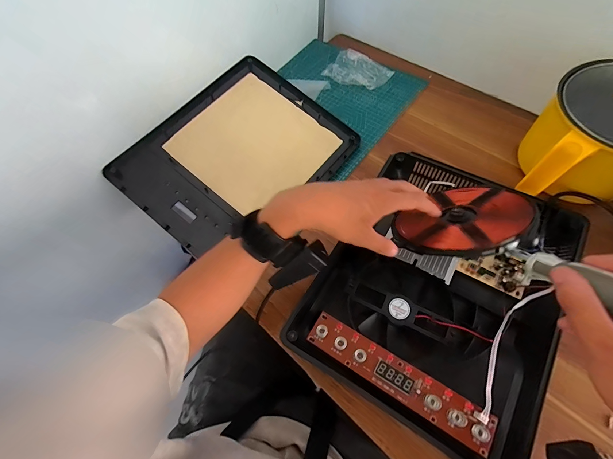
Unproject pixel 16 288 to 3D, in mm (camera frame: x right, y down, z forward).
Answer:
(-500, 102, 499)

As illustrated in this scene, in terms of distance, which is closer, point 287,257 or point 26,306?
point 287,257

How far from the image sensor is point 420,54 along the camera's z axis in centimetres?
67.1

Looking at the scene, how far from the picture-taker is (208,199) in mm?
473

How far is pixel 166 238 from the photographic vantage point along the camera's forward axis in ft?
2.248

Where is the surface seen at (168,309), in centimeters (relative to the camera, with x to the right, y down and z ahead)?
(-14.5, 8.4, 30.4)

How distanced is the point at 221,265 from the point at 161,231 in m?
0.423

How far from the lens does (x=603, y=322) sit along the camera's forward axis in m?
0.189

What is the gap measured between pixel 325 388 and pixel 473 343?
185mm

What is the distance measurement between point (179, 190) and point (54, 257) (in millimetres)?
266

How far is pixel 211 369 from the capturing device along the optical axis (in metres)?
0.532

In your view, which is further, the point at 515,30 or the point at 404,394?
the point at 515,30

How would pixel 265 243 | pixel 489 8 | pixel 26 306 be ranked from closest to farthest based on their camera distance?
pixel 265 243
pixel 26 306
pixel 489 8

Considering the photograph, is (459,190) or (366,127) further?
(366,127)

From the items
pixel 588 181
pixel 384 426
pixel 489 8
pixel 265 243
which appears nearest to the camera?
pixel 265 243

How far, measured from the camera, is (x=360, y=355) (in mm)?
330

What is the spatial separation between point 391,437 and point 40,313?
65.3 centimetres

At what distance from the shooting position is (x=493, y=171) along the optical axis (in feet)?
1.577

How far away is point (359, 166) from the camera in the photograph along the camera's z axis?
51.8cm

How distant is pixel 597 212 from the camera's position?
417 mm

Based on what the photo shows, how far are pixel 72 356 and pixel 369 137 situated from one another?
62.4cm

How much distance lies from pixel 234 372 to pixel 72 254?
369mm

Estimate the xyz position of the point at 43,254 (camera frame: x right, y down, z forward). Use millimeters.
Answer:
(-450, 42, 493)
